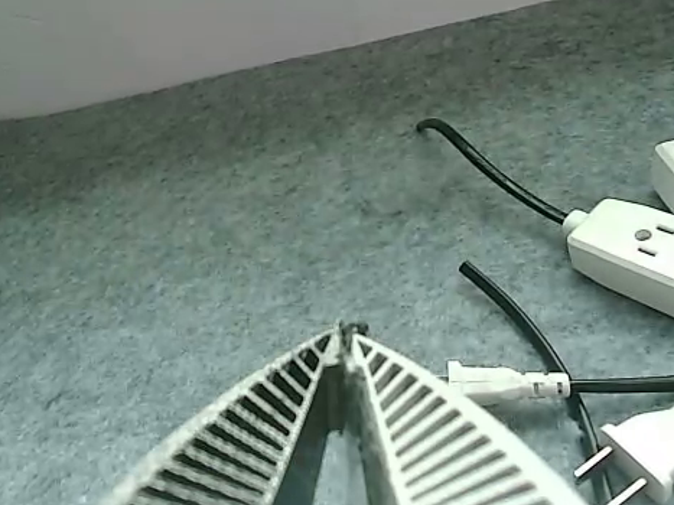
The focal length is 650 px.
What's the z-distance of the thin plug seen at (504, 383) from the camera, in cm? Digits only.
20.8

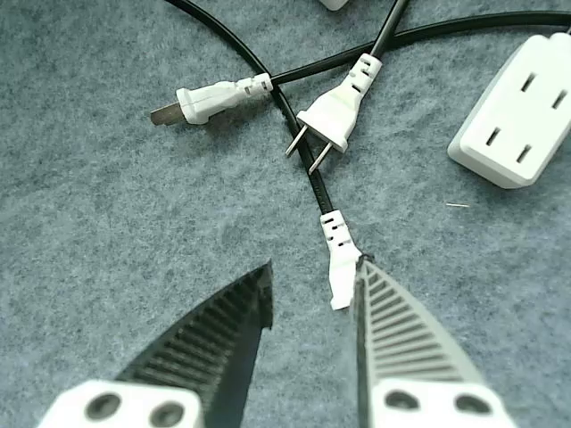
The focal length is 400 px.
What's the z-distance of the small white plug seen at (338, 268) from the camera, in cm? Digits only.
16.4

